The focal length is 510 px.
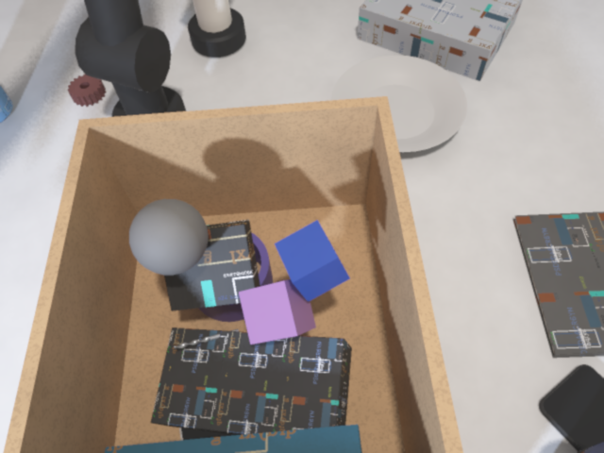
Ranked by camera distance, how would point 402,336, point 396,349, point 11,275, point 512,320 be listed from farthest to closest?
point 11,275
point 512,320
point 396,349
point 402,336

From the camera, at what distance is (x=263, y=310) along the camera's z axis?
1.446 ft

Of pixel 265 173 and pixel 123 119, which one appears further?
pixel 265 173

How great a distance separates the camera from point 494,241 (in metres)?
0.601

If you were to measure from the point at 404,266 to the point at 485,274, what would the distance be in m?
0.204

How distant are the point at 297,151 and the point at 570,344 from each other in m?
0.343

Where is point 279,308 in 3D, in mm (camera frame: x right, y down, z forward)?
(-19, 69, 433)

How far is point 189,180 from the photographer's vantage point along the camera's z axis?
57.1 cm

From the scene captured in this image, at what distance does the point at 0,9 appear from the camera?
87.9 cm

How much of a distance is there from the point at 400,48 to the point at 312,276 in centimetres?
48.9

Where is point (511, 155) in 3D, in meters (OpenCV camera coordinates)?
(0.272, -0.093, 0.667)

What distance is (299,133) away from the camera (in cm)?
51.8

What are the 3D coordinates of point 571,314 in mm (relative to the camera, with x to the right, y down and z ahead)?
(284, 93, 540)

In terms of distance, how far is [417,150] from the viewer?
2.124 ft

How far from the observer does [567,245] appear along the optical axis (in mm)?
583

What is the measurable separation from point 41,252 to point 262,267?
0.937 feet

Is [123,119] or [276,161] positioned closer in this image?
[123,119]

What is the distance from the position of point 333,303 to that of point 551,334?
0.227 metres

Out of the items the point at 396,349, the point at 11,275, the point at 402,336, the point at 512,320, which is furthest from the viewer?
the point at 11,275

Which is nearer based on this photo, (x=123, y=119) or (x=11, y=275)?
(x=123, y=119)

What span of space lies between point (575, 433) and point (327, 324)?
0.255 m

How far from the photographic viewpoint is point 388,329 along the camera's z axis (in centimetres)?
53.0

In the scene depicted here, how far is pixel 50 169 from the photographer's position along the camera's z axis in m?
0.687
